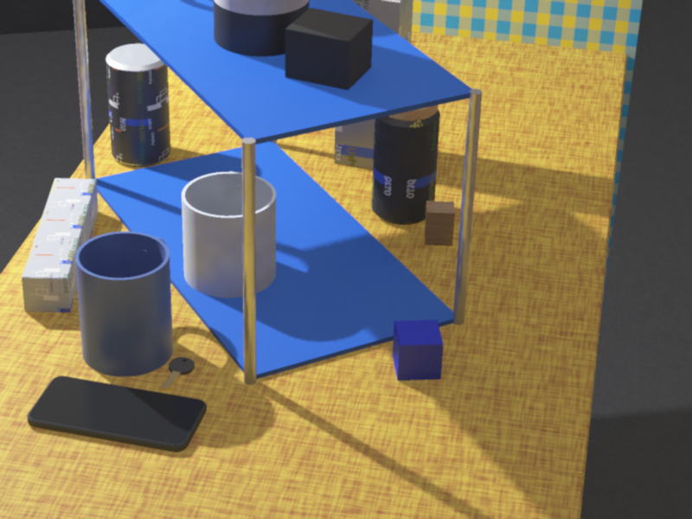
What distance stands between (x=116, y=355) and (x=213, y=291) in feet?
0.489

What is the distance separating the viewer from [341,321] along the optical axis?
4.895ft

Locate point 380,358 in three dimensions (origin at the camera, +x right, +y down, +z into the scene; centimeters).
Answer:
(3.1, 9.1, 145.1)

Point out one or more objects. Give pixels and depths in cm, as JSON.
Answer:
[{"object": "can", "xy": [138, 105], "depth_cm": 171.0}, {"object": "box", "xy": [328, 48], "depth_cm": 136.3}]

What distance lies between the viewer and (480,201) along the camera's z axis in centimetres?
170.8

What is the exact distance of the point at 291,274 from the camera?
1561mm

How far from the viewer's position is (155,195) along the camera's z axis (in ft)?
5.544

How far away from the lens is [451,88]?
4.542 ft

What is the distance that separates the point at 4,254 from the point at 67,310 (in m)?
1.623

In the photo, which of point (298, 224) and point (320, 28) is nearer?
point (320, 28)

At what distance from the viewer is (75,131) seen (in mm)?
3528

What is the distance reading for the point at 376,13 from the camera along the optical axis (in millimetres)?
1667

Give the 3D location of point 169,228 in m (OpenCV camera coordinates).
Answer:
(-0.182, -0.032, 1.630)

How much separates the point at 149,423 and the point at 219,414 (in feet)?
0.208

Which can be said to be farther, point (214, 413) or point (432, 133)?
point (432, 133)

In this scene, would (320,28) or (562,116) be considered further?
(562,116)

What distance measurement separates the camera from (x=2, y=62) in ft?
12.553

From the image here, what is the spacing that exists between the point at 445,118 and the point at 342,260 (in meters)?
0.358
